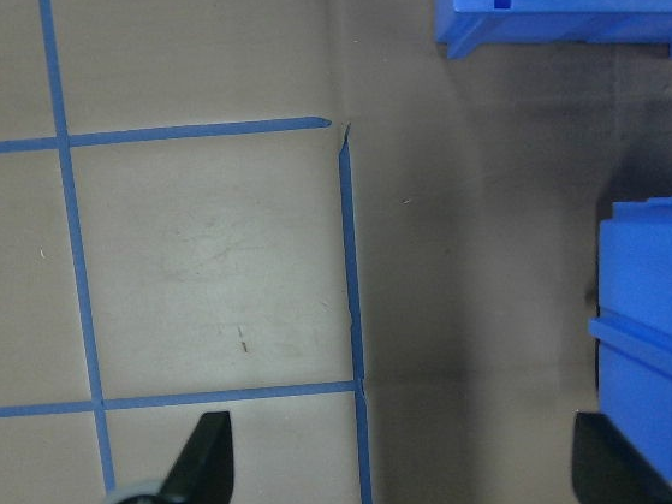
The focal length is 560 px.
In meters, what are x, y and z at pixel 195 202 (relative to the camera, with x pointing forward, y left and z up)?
(0.487, 0.123, 0.043)

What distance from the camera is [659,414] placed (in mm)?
390

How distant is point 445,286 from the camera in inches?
19.49

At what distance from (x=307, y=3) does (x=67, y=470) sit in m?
0.474

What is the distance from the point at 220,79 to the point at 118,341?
0.249 metres

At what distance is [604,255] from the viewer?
1.516ft

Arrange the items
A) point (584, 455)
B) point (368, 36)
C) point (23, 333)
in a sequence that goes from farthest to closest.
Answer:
point (23, 333) → point (368, 36) → point (584, 455)

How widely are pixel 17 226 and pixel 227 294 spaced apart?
19.2 cm

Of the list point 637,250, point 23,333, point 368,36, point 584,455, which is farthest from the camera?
point 23,333

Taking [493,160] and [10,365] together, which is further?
[10,365]

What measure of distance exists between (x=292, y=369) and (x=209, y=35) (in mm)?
299

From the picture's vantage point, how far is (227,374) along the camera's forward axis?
0.510m

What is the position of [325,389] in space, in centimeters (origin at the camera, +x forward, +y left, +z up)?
(51.0, 1.0, -12.5)

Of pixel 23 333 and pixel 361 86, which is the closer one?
pixel 361 86

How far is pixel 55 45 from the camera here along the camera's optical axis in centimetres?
47.0

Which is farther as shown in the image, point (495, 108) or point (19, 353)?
point (19, 353)

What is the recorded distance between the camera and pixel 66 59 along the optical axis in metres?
0.471

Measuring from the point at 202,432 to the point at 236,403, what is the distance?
1.311ft

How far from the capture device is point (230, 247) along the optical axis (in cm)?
49.2

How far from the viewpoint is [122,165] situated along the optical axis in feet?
1.586

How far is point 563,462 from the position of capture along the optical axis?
1.700 feet

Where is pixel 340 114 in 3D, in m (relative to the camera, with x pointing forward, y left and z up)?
(0.474, -0.004, 0.117)

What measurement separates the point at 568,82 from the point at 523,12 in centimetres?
15.6
